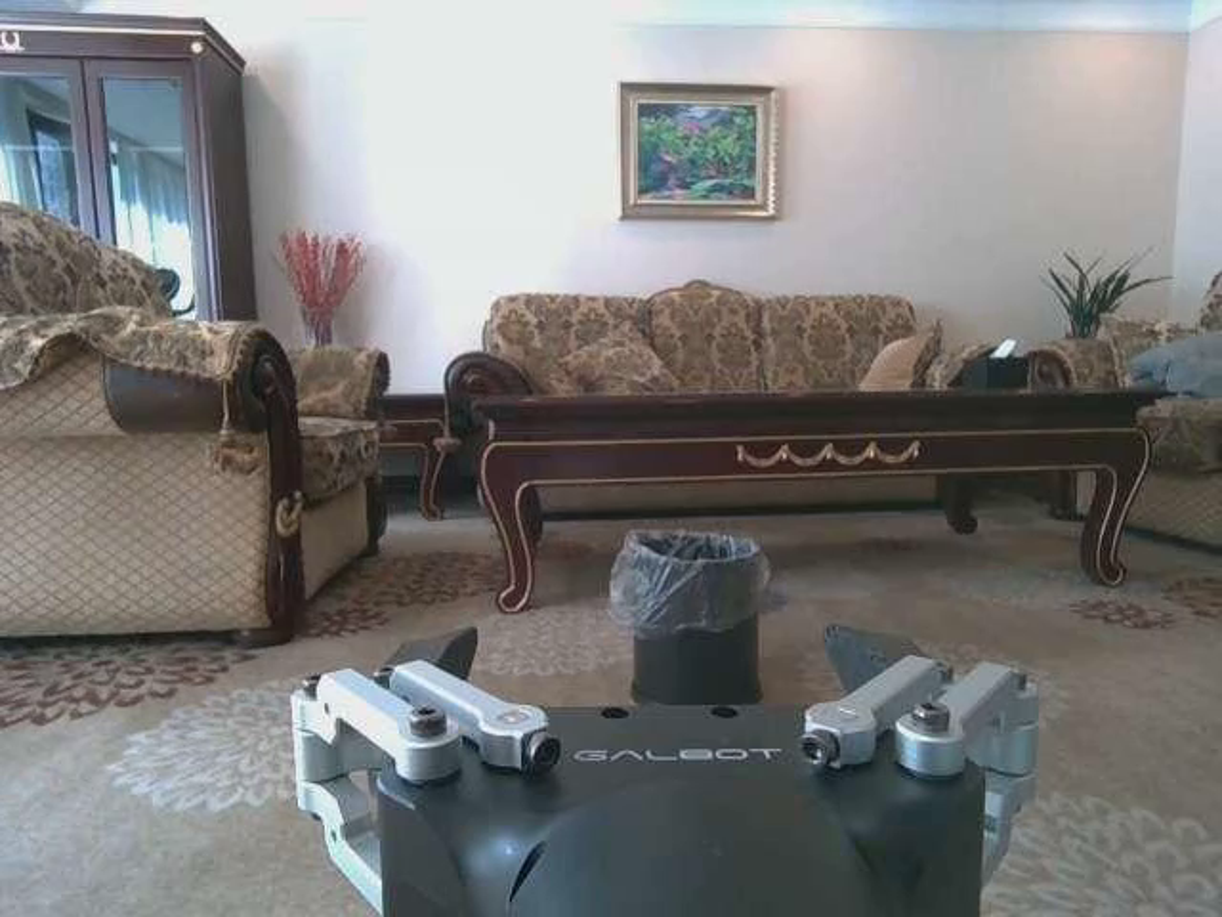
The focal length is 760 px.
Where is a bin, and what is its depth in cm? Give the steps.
Position in the image: (694, 614)
Edge pixels: (617, 618), (757, 618)
Span in the image = 757 - 617 = 140 px
True span ≈ 23.1 cm
Depth = focal length × true span / span in the image = 760 × 23.1 / 140 = 125.4 cm
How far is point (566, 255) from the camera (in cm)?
375.8
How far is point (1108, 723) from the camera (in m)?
1.168
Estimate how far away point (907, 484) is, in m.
3.030
